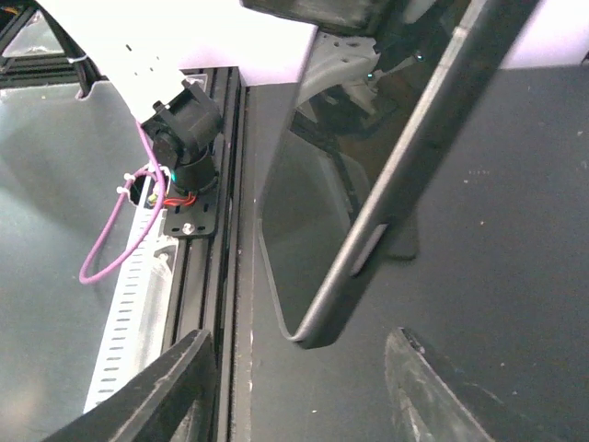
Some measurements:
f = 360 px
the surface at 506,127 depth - 0.580 meters.
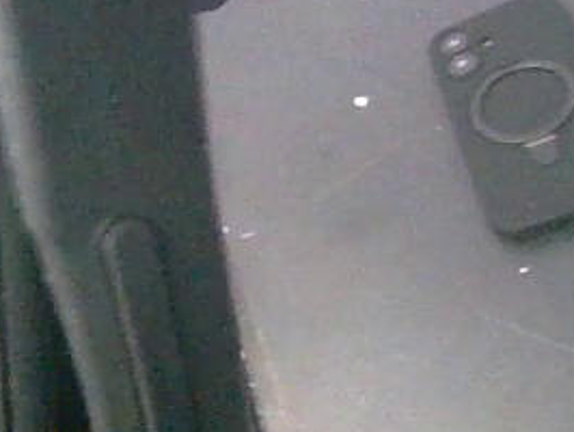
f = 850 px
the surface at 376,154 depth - 0.496 meters.
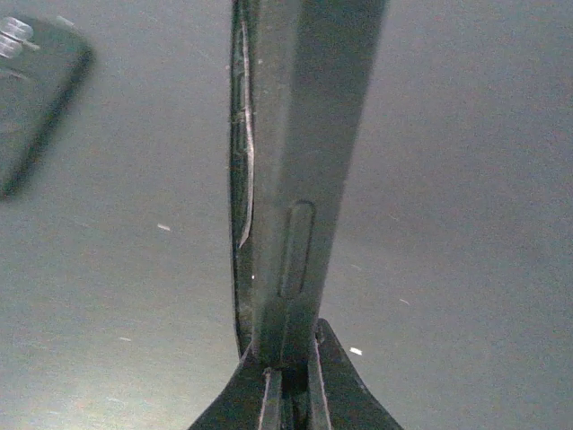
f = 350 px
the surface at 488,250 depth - 0.269 meters.
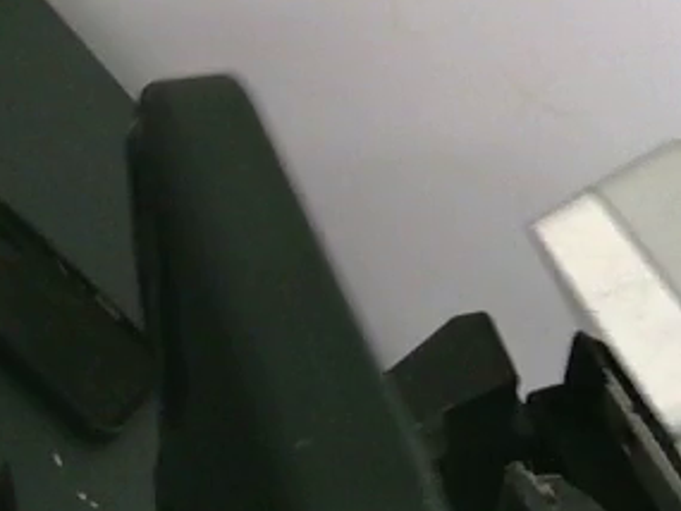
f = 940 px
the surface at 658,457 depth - 0.171 meters.
